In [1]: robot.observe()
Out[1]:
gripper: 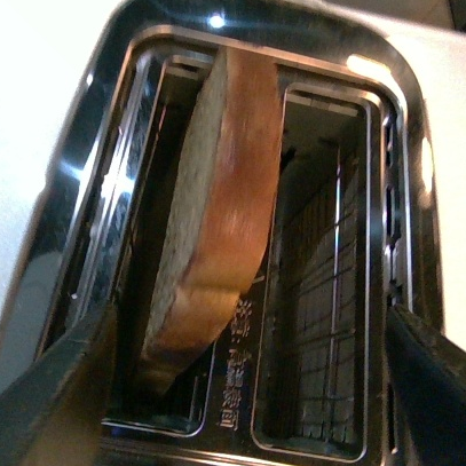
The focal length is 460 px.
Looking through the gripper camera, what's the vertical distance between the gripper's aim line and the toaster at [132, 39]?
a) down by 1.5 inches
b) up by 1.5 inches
b) up by 1.5 inches
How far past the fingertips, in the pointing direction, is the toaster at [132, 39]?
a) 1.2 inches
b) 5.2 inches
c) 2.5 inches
b) 5.2 inches
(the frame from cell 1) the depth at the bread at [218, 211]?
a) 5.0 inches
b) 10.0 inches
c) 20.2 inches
a) 5.0 inches
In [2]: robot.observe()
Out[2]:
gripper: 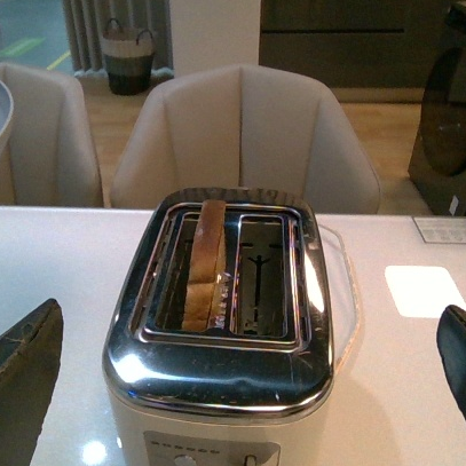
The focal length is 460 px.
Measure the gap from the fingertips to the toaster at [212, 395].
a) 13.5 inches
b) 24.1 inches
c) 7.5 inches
c) 7.5 inches
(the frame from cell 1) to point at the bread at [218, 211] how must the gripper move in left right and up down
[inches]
left by 0.2 inches and up by 0.3 inches
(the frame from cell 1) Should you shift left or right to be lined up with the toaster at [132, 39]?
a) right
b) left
b) left
